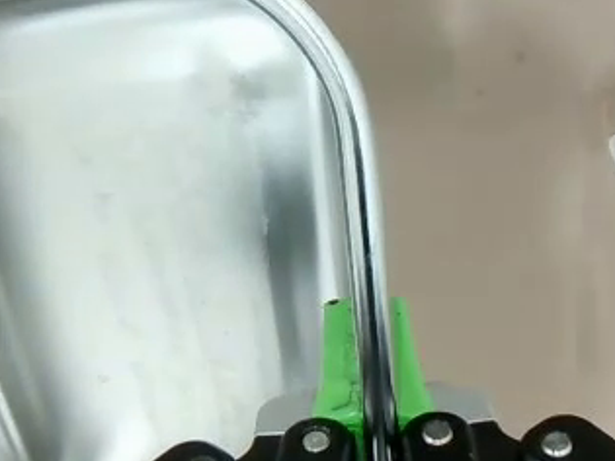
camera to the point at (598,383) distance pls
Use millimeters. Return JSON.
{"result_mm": 374}
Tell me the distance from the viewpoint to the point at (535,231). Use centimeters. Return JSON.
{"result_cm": 35.1}
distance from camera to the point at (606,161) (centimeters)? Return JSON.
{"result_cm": 33.5}
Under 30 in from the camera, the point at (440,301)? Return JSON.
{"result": true}
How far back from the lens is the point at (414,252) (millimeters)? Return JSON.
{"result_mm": 362}
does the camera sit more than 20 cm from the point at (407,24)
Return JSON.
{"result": true}
